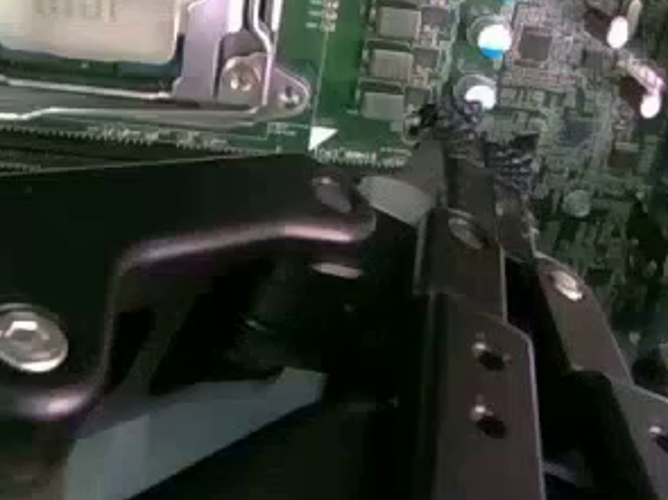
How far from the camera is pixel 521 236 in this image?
0.434ft

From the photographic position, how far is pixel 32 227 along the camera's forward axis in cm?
8.4

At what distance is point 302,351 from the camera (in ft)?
0.37

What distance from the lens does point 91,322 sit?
77 mm

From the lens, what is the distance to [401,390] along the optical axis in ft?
0.30

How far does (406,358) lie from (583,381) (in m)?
0.02

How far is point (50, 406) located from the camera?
6.8 centimetres

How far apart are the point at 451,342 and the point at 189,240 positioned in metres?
0.03

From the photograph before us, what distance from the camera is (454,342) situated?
91 mm

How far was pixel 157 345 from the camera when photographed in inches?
3.85

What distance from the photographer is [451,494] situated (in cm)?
7.1

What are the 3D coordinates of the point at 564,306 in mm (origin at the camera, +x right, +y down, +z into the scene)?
(31, 7, 118)

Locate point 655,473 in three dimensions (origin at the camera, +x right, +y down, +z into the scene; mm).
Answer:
(31, 21, 84)

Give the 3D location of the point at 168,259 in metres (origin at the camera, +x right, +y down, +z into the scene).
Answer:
(-0.016, 0.001, 0.091)
